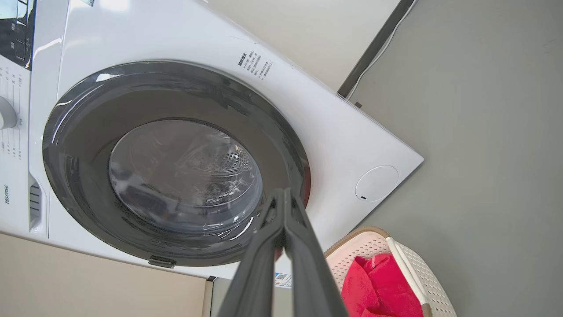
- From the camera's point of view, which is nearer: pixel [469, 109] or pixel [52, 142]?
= pixel [52, 142]
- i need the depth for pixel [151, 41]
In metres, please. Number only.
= 0.309
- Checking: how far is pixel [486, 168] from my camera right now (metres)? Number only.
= 0.430
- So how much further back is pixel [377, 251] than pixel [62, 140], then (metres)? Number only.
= 0.144
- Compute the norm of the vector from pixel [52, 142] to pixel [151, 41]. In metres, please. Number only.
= 0.238
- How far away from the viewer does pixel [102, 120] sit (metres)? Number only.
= 0.338
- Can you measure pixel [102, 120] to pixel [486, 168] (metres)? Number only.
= 0.718
